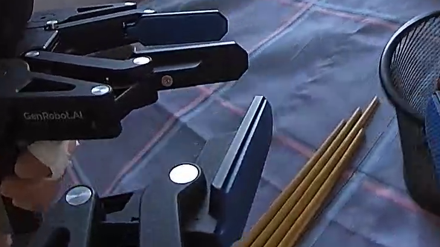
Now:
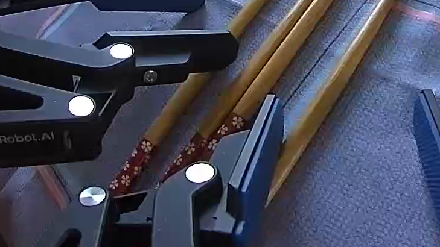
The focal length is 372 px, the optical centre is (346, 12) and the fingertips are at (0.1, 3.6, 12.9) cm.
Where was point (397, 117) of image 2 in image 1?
out of view
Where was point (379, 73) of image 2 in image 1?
[348, 228]
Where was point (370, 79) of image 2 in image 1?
[341, 231]
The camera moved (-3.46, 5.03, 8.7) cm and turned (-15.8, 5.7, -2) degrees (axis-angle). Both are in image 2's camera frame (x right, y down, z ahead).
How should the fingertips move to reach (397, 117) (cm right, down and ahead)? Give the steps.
In image 1: out of view, so can't triangulate
Depth: about 12.6 cm
Right of the camera: about 1.8 cm
Down from the camera: about 3.7 cm
From the fingertips = (right, down, depth) - fingertips = (1.8, 3.7, 12.6) - (0.1, 3.6, 12.9) = (1.7, 0.1, -0.3) cm
Is that point where the fingertips would close? yes
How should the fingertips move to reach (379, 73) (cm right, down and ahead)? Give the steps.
In image 1: (348, 228)
Lens distortion: significant, but it mostly cancels in the depth
With the camera's turn undone = (348, 228) rotated by (15.8, -5.7, 2) degrees = (307, 107)
Parallax in x = 307 - 379 = -72 px
Pixels from centre = 307 - 346 = -39 px
Depth = (focal length * move right - pixels from centre * move ahead) / parallax = (372 * (-3.46) - (-39) * 8.7) / (-72) = (-1287.12 - (-339.3)) / (-72) = -947.82 / (-72) = 13.2 cm
Right of the camera = (x - centre x) * depth / focal length = (379 - 346) * 13.2 / 372 = 1.2 cm
Down from the camera = (y - centre y) * depth / focal length = (73 - 12) * 13.2 / 372 = 2.2 cm
From the fingertips = (right, down, depth) - fingertips = (1.2, 2.2, 13.2) - (0.1, 3.6, 12.9) = (1.1, -1.4, 0.3) cm
Is that point where the fingertips would close? maybe
